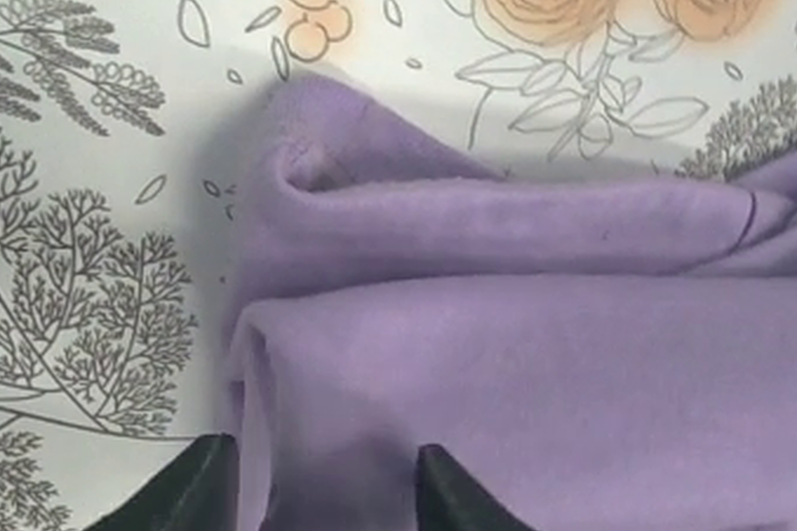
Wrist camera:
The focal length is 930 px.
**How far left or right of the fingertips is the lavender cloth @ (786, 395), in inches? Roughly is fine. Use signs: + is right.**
+3

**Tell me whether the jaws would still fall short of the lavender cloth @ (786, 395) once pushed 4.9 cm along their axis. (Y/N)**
N.

